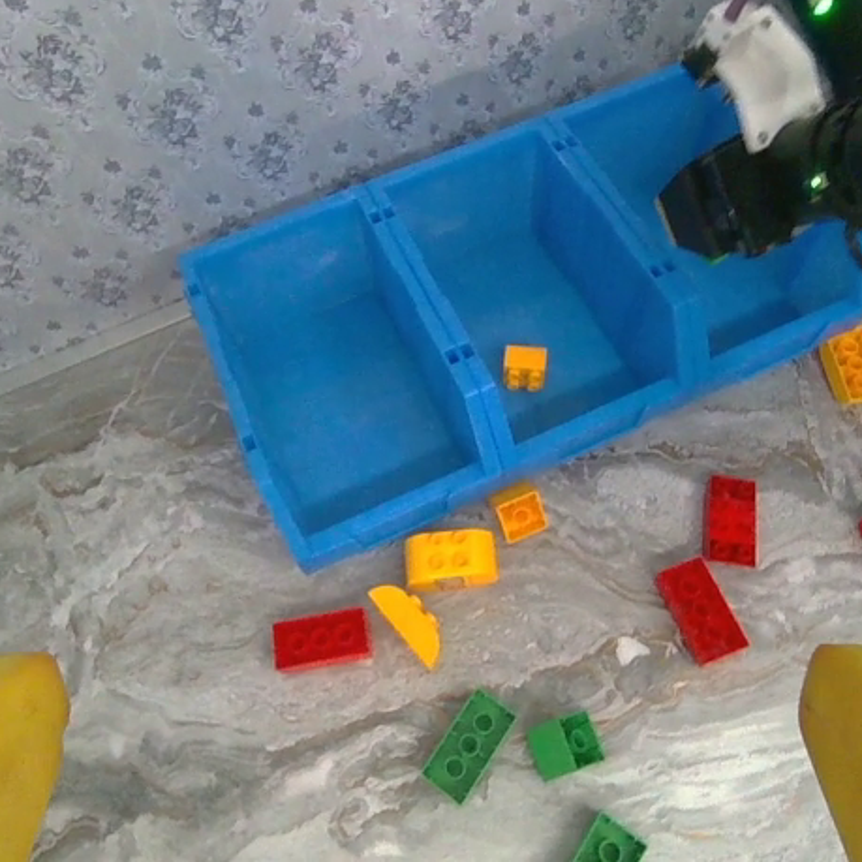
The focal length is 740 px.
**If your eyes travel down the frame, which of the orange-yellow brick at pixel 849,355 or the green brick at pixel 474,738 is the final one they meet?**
the green brick

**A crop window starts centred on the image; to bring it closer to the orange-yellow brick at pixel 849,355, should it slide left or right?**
right

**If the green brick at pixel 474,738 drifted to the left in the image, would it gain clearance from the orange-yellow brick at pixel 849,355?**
yes

